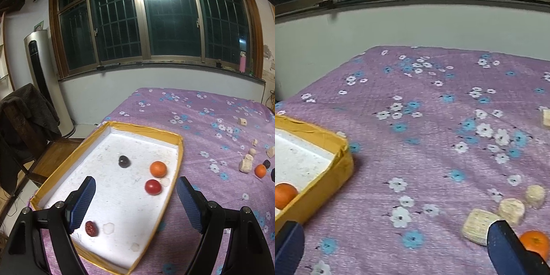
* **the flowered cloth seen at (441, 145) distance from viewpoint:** 35.7 centimeters
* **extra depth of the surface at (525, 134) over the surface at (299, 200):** 8.8 centimeters
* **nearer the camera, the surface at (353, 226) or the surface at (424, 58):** The surface at (353, 226)
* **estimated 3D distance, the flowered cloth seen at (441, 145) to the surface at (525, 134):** 11.2 centimeters
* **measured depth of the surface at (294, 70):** 179.7 centimeters
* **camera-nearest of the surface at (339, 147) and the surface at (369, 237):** The surface at (369, 237)
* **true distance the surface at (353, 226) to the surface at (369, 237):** 2.3 centimeters
